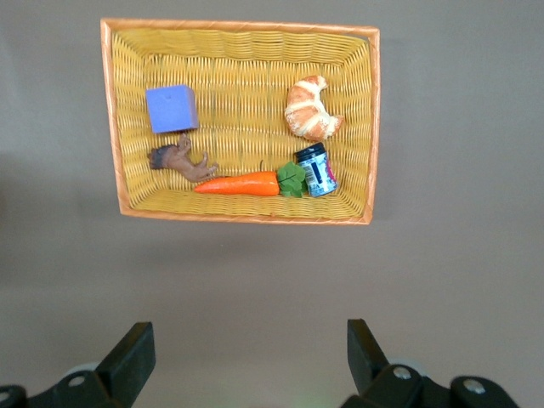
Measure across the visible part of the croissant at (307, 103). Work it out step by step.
Physical size ≈ 9.4 cm
Opposite edges: (297, 82), (325, 139)
Apparent size = sqrt((325 - 297)^2 + (139 - 82)^2) = 64 px
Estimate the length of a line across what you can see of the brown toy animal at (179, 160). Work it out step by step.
Physical size ≈ 8.1 cm
Opposite edges: (163, 146), (202, 180)
Apparent size = sqrt((202 - 163)^2 + (180 - 146)^2) = 52 px
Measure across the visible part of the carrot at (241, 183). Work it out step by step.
Physical size ≈ 12.8 cm
Opposite edges: (201, 183), (278, 183)
Apparent size = 278 - 201 = 77 px
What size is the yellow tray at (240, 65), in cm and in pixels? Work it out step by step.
Physical size ≈ 39.1 cm
Opposite edges: (109, 119), (379, 125)
Apparent size = sqrt((379 - 109)^2 + (125 - 119)^2) = 270 px
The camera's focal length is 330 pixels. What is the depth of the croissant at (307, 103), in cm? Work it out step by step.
Distance = focal length * physical size / apparent size = 330 * 9.4 / 64 = 48.5 cm
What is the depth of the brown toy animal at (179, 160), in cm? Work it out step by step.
Distance = focal length * physical size / apparent size = 330 * 8.1 / 52 = 51.4 cm
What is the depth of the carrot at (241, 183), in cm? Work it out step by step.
Distance = focal length * physical size / apparent size = 330 * 12.8 / 77 = 54.9 cm
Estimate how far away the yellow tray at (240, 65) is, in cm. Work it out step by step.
Distance = focal length * physical size / apparent size = 330 * 39.1 / 270 = 47.8 cm
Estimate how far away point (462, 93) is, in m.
0.526
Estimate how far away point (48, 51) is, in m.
0.524
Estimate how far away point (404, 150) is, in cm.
54.4
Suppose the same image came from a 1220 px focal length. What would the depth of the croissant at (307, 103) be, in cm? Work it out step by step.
Distance = focal length * physical size / apparent size = 1220 * 9.4 / 64 = 179.2 cm
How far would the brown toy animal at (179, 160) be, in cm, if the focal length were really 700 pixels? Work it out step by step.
Distance = focal length * physical size / apparent size = 700 * 8.1 / 52 = 109.0 cm
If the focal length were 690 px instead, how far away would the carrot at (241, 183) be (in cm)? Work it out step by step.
Distance = focal length * physical size / apparent size = 690 * 12.8 / 77 = 114.7 cm
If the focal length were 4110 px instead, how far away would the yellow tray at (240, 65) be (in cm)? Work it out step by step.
Distance = focal length * physical size / apparent size = 4110 * 39.1 / 270 = 595.2 cm
